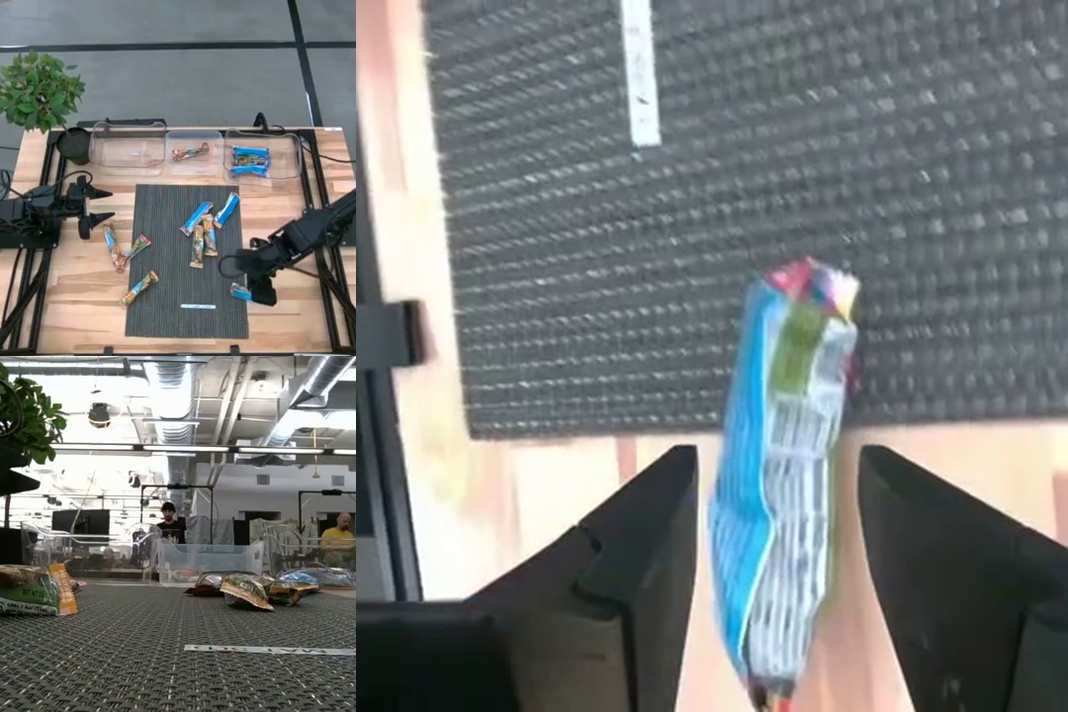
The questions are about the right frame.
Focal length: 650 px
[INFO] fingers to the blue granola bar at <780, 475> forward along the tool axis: 5.3 centimeters.
